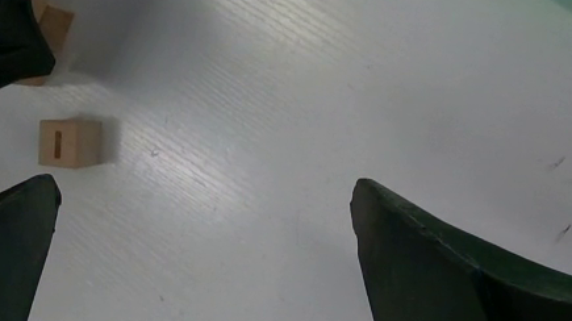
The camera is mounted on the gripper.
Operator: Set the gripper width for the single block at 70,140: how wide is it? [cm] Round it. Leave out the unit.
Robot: 4
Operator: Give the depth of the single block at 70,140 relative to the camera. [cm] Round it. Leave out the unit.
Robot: 34
